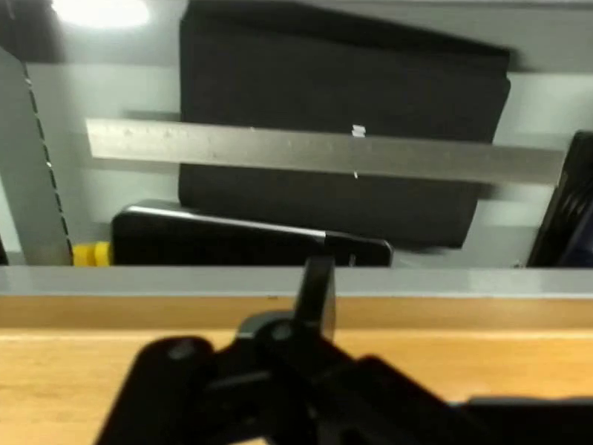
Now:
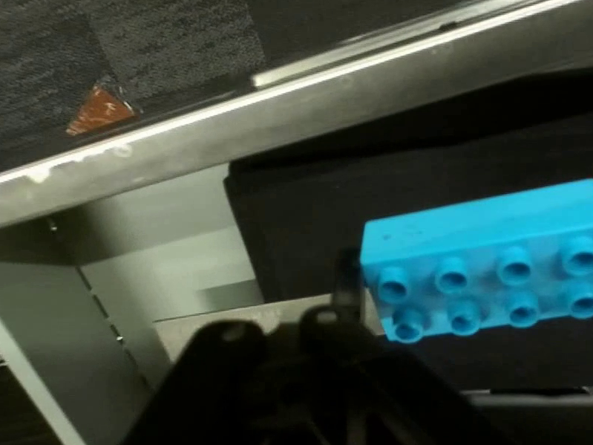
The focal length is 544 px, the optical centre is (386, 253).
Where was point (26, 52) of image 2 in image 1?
out of view
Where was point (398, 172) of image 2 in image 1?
[305, 51]
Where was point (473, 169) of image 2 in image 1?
[351, 63]
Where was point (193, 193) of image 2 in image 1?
[148, 30]
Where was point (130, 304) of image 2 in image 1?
[63, 106]
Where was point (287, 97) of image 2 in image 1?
out of view
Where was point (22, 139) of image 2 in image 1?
out of view
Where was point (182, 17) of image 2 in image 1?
out of view
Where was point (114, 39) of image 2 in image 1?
out of view
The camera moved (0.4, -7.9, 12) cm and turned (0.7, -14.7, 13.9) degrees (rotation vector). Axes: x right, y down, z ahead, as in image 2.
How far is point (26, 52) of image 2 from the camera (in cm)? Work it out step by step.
Match in image 1: out of view, so can't triangulate
Depth ≈ 110.7 cm
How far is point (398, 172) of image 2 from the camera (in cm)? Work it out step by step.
Match in image 1: (305, 51)
Lens distortion: small
Without the rotation = (305, 51) rotated by (-0.7, 14.7, -13.9) degrees = (400, 70)
Parallax in y = 70 − 172 = -102 px
Pixels from centre = 70 − 253 = -183 px
Depth = (focal length × move down − pixels from centre × move ahead) / parallax = (544 × (-7.9) − (-183) × 12) / (-102) = (-4297.6 − (-2196)) / (-102) = -2101.6 / (-102) = 20.6 cm
